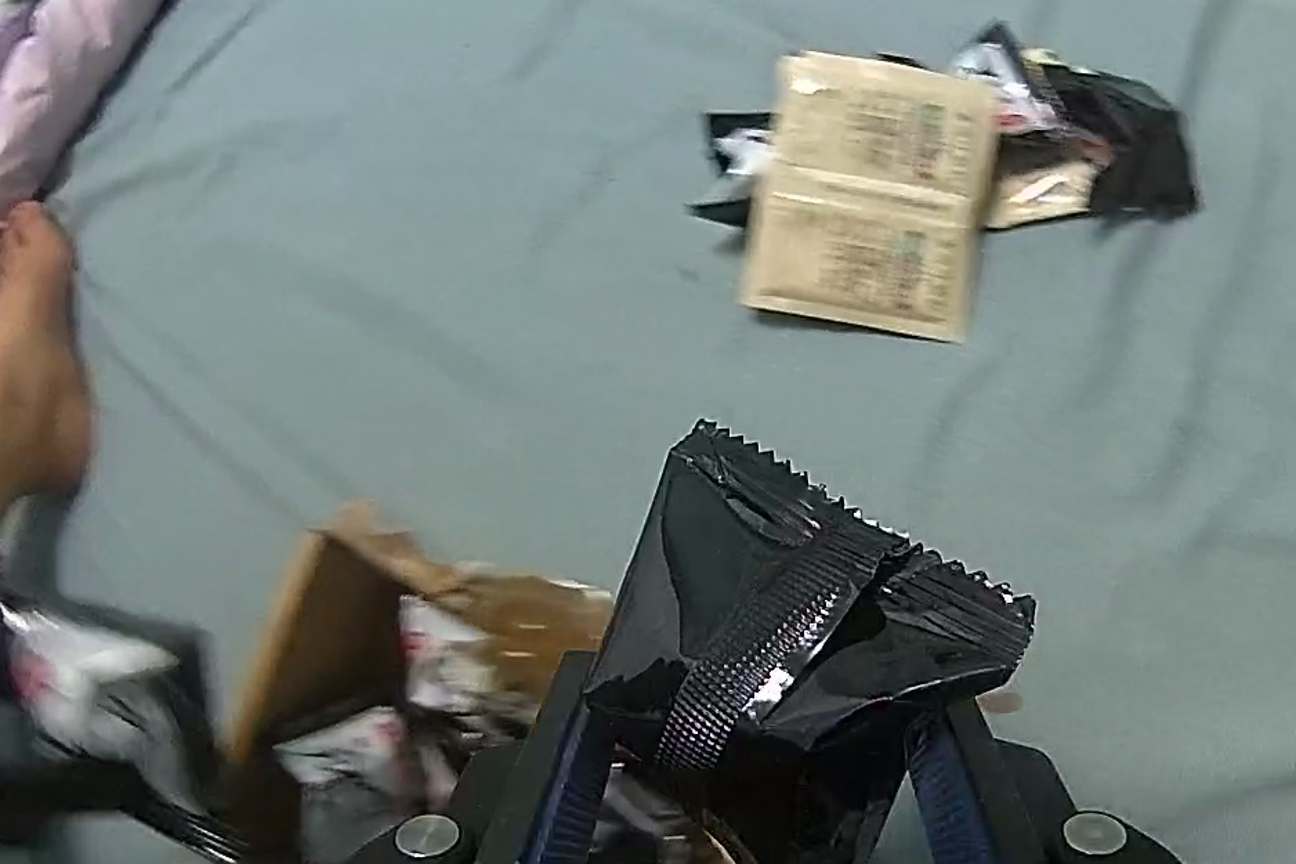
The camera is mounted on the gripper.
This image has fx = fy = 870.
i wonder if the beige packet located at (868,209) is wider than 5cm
Yes
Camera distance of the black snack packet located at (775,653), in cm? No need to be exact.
Approximately 9cm.
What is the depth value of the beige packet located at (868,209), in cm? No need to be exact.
Depth: 28cm.
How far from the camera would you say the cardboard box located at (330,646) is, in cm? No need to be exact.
Maybe 25cm.
